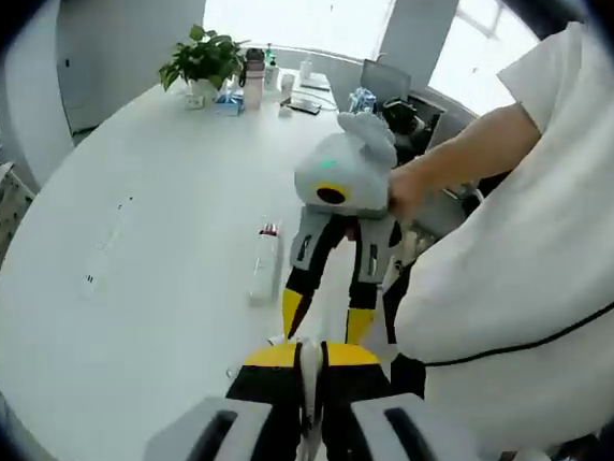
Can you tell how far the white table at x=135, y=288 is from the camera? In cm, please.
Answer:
31.4 centimetres.
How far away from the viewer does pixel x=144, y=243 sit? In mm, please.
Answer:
372 millimetres.
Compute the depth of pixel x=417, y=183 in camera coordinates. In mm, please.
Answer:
217 millimetres.
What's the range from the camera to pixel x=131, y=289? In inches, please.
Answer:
12.2 inches.
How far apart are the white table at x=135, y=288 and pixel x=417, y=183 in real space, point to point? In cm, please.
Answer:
46.3 centimetres.
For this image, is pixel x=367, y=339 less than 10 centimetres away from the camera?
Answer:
No.
